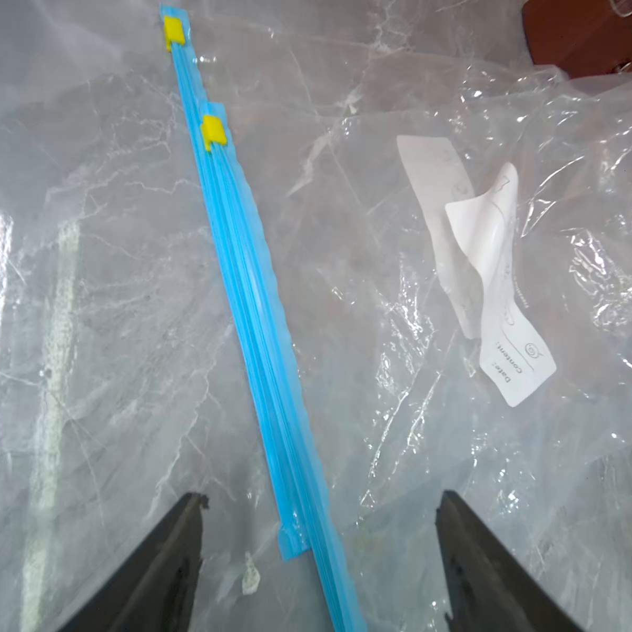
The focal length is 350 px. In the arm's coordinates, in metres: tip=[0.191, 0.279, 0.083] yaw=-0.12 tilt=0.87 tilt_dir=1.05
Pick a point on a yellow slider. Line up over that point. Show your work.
Yellow slider: at (213, 132)
Where the gripper would land: (255, 481)
Gap right in the image: about -0.036 m
Gap up in the image: about 0.152 m
Image right, in the arm's axes = (cos(yaw), sin(yaw)) = (cos(-0.12), sin(-0.12)) = (0.993, -0.120)
Image up, in the arm's axes = (-sin(yaw), cos(yaw)) = (0.120, 0.993)
Move = gap right * image right + gap up * image up = -0.036 * (0.993, -0.120) + 0.152 * (0.120, 0.993) = (-0.018, 0.155) m
New position = tip + move = (0.191, 0.279) + (-0.018, 0.155) = (0.173, 0.434) m
Length of the move = sqrt((-0.018)^2 + 0.155^2) = 0.156 m
Lined up to begin with (within 0.02 m)? 0.156 >= 0.02, so no
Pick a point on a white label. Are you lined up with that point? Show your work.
White label: at (513, 351)
Where the gripper would land: (255, 481)
Gap right in the image: about 0.172 m
Gap up in the image: about 0.070 m
Image right, in the arm's axes = (cos(yaw), sin(yaw)) = (cos(-0.12), sin(-0.12)) = (0.993, -0.120)
Image up, in the arm's axes = (-sin(yaw), cos(yaw)) = (0.120, 0.993)
Move = gap right * image right + gap up * image up = 0.172 * (0.993, -0.120) + 0.070 * (0.120, 0.993) = (0.179, 0.049) m
New position = tip + move = (0.191, 0.279) + (0.179, 0.049) = (0.370, 0.328) m
Length of the move = sqrt(0.179^2 + 0.049^2) = 0.186 m
Lined up (within 0.02 m)? 0.186 >= 0.02, so no
